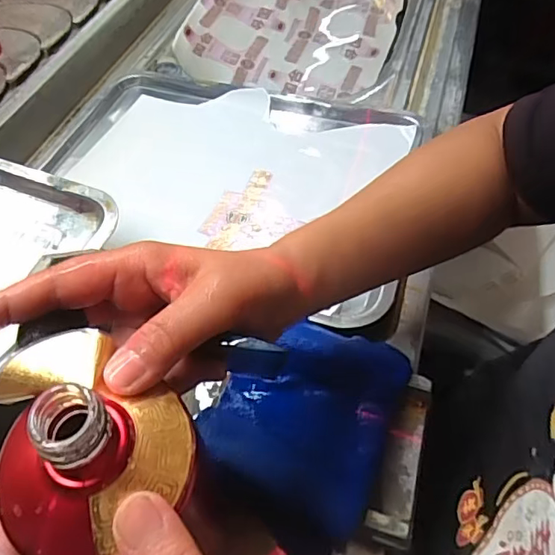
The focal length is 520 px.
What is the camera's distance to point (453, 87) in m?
0.616

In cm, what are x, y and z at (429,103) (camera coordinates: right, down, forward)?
(16.8, -19.7, 59.8)

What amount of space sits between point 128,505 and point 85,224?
0.295m

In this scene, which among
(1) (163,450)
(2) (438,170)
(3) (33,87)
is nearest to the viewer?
(1) (163,450)

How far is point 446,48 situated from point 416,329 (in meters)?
0.412

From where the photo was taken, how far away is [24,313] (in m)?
0.217

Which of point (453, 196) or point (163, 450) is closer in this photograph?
point (163, 450)

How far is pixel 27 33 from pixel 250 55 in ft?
1.035

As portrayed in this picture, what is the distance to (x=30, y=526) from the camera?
0.184 meters

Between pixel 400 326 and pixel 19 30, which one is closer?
pixel 400 326

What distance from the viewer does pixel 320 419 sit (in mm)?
355

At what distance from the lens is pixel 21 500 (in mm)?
187

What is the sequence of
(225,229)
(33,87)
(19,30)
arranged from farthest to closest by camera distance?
(19,30) → (33,87) → (225,229)

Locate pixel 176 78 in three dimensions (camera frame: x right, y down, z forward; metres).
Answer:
(-0.130, -0.255, 0.642)

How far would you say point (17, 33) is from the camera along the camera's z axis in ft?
2.211

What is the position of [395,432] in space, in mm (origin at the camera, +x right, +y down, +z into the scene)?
(76, 101, 367)

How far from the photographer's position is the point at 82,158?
0.571 meters

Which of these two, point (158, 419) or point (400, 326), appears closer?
point (158, 419)

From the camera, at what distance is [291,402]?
0.359 m

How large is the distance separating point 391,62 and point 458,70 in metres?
0.082

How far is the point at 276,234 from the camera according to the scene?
1.619 feet

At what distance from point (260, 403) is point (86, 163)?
0.371 meters

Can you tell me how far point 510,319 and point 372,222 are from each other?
0.767m
